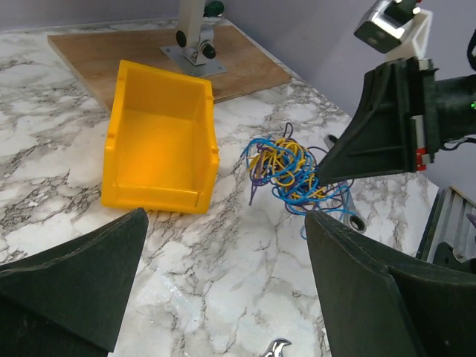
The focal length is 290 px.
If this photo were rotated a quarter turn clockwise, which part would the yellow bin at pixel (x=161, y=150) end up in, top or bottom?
Top
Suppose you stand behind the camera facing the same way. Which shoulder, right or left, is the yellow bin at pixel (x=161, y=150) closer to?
Left
